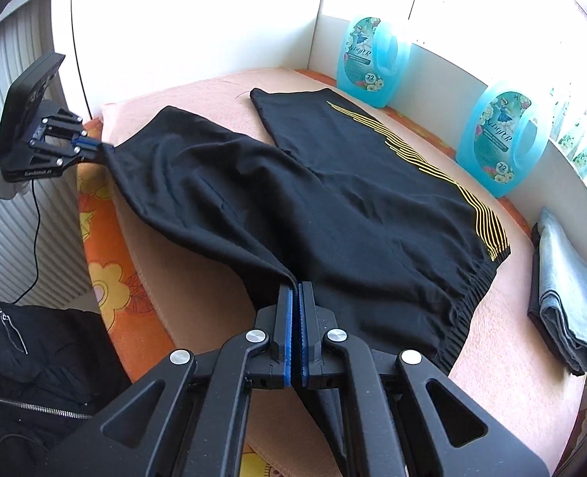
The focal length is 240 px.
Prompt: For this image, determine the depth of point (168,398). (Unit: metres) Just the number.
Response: 0.05

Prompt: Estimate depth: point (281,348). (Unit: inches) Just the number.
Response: 3

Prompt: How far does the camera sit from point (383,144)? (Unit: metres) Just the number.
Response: 0.36

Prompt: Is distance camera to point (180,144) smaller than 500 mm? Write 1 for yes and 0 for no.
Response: 1

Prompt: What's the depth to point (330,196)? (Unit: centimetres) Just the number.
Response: 24

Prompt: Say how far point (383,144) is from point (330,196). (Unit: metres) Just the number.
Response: 0.19

